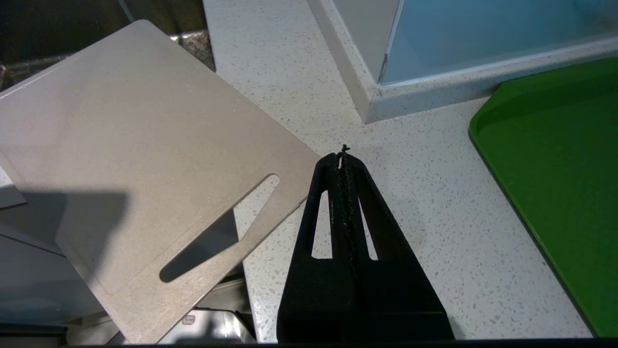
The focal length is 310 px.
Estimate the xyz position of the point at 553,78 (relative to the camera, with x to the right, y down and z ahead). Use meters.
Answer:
(0.288, -0.115, 0.362)

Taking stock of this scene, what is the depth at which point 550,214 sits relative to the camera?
306 mm

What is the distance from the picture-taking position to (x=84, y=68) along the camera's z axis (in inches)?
15.61

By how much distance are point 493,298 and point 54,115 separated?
0.503 meters

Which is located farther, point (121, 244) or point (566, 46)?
point (566, 46)

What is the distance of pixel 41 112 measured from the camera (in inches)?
14.35

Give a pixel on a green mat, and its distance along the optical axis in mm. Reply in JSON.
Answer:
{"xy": [560, 174], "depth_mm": 327}

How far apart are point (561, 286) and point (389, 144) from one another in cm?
20.7

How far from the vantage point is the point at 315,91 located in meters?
0.387

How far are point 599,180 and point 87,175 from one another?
53.6 cm

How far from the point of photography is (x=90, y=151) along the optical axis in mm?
339

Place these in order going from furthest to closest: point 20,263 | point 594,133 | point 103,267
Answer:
point 20,263
point 594,133
point 103,267

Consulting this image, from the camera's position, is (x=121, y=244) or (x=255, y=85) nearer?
(x=121, y=244)

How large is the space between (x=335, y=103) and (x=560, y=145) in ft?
0.839

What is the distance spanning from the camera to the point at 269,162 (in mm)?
335

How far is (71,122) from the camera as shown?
14.06 inches

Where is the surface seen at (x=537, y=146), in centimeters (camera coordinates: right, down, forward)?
(25.4, -3.3, 34.3)

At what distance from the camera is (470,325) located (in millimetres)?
266
